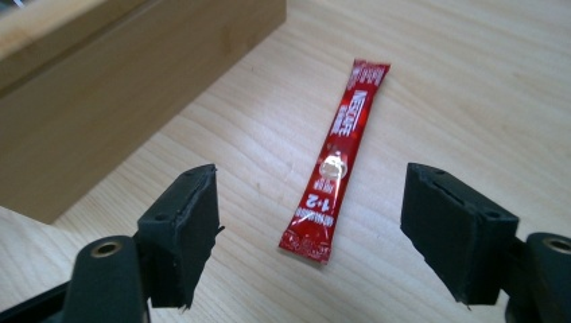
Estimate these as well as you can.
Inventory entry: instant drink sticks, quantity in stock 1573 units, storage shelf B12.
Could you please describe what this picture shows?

A red Nescafé stick sachet lies on a pale wooden surface between two dark gripper jaws, with part of a wooden structure at the upper left.

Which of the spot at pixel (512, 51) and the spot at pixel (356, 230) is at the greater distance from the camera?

the spot at pixel (512, 51)

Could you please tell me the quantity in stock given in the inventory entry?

The quantity in stock is 1573 units.

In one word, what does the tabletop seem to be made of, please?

Wood

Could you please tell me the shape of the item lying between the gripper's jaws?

A long, narrow stick

